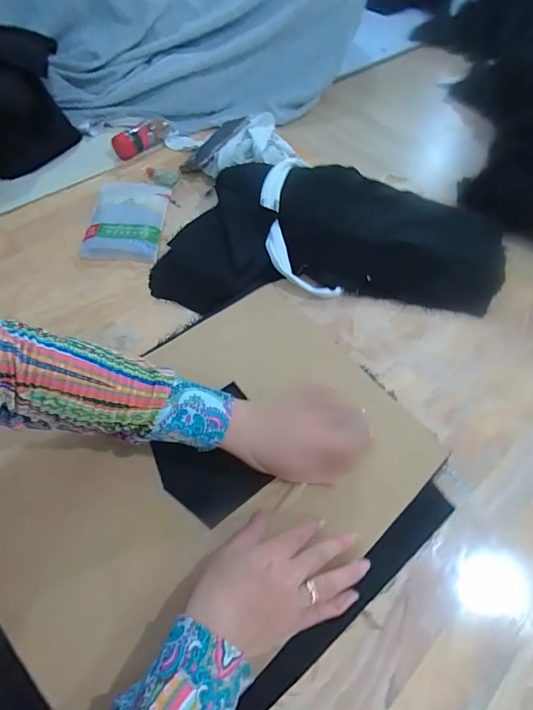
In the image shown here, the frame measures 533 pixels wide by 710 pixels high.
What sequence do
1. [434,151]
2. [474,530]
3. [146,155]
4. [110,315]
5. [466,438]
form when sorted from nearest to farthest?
[474,530], [466,438], [110,315], [146,155], [434,151]

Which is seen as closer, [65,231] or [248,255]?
[248,255]

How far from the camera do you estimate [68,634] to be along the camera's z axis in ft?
1.086

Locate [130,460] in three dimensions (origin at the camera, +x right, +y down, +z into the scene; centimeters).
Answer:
(-13.7, 10.6, 41.2)

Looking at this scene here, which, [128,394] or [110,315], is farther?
[110,315]

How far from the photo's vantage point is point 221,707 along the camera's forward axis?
0.276m

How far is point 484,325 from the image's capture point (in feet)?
1.777

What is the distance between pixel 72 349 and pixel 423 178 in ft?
2.602

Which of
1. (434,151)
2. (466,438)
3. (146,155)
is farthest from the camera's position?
(434,151)

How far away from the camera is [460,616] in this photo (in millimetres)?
363

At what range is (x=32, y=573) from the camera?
14.03 inches

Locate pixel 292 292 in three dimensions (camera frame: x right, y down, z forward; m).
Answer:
(0.036, -0.087, 0.571)

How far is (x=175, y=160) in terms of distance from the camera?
748 millimetres

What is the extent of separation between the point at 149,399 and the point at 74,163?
0.600 meters

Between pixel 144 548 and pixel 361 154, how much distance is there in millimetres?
796

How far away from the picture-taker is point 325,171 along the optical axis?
1.984 feet

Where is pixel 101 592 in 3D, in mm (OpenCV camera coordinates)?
(-142, 203, 351)

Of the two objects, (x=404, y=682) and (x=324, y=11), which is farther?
(x=324, y=11)

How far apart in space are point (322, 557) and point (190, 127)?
0.780m

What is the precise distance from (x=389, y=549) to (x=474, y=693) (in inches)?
4.67

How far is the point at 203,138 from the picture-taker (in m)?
0.775

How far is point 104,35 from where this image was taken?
29.88 inches

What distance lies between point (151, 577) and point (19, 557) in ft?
0.392
